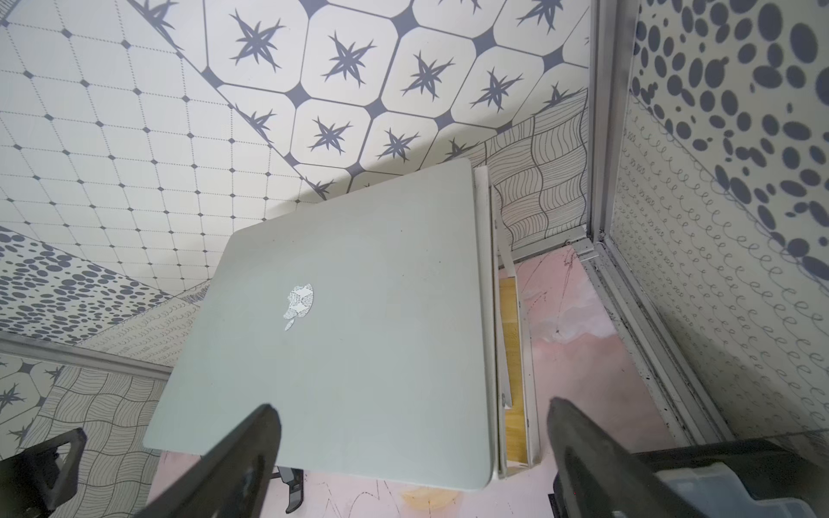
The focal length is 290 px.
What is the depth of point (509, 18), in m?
0.301
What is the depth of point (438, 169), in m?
0.251
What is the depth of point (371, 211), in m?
0.263
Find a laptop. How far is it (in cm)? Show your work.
Location: (338, 330)
Edges: (316, 470), (352, 192)
Span in pixels = sqrt((352 - 316)^2 + (470 - 192)^2) = 280 px
True span: about 20.9 cm
Distance = focal length * true span / span in pixels = 290 * 20.9 / 280 = 21.6 cm
